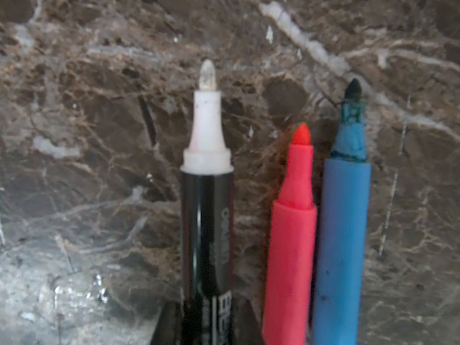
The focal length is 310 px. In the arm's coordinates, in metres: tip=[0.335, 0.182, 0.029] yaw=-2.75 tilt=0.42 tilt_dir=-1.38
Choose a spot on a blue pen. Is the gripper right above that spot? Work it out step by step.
Blue pen: at (340, 274)
Spot straight below the gripper: (204, 288)
Gap right in the picture ~ 0.045 m
Gap up in the picture ~ 0.010 m
Picture right, in the arm's axes = (cos(yaw), sin(yaw)) = (cos(-2.75), sin(-2.75)) = (-0.924, -0.382)
Picture up, in the arm's axes = (-sin(yaw), cos(yaw)) = (0.382, -0.924)
Move = gap right * picture right + gap up * picture up = 0.045 * (-0.924, -0.382) + 0.010 * (0.382, -0.924) = (-0.038, -0.026) m
Goal = tip + move = (0.335, 0.182) + (-0.038, -0.026) = (0.297, 0.156) m
Distance to move = sqrt((-0.038)**2 + (-0.026)**2) = 0.046 m
Lined up (within 0.02 m)? 0.046 >= 0.02, so no
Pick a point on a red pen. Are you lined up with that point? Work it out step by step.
Red pen: at (290, 250)
Spot straight below the gripper: (204, 288)
Gap right in the picture ~ 0.027 m
Gap up in the picture ~ 0.018 m
Picture right, in the arm's axes = (cos(yaw), sin(yaw)) = (cos(-2.75), sin(-2.75)) = (-0.924, -0.382)
Picture up, in the arm's axes = (-sin(yaw), cos(yaw)) = (0.382, -0.924)
Move = gap right * picture right + gap up * picture up = 0.027 * (-0.924, -0.382) + 0.018 * (0.382, -0.924) = (-0.018, -0.027) m
Goal = tip + move = (0.335, 0.182) + (-0.018, -0.027) = (0.317, 0.155) m
Distance to move = sqrt((-0.018)**2 + (-0.027)**2) = 0.032 m
Lined up (within 0.02 m)? 0.032 >= 0.02, so no
